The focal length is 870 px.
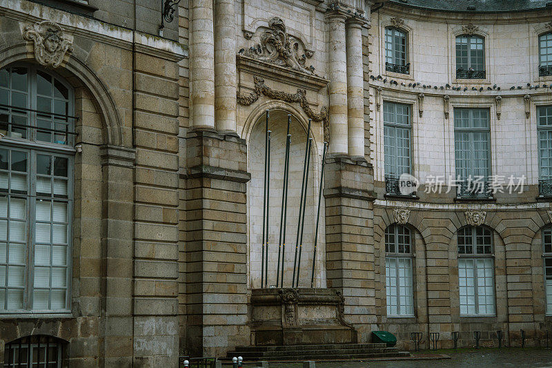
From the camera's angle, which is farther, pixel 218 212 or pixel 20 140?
pixel 218 212

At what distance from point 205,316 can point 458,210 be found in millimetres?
12677

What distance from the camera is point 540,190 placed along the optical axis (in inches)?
1235

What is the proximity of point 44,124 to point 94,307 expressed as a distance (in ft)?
10.9

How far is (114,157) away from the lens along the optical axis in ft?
51.2

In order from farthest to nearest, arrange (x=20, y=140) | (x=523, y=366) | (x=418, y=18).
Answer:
(x=418, y=18) → (x=523, y=366) → (x=20, y=140)

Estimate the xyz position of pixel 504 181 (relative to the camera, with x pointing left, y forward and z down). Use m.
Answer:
(-8.31, 31.59, -0.08)

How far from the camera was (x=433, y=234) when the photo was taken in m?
30.6

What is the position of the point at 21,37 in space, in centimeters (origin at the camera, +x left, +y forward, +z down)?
(422, 1443, -243)

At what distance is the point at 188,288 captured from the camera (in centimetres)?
2217

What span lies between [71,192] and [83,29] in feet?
9.43

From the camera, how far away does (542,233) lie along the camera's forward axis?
3128cm

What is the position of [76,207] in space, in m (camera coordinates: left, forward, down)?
(3.50, 15.31, 0.41)

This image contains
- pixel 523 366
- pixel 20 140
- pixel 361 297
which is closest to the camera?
pixel 20 140

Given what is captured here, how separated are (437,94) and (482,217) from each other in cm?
467

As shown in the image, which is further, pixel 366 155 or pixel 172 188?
pixel 366 155

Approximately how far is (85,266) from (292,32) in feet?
42.8

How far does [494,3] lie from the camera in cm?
3284

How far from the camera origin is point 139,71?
1617cm

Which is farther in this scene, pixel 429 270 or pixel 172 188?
pixel 429 270

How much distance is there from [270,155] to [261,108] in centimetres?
202

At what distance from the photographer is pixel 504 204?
102ft

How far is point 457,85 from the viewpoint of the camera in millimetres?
31766
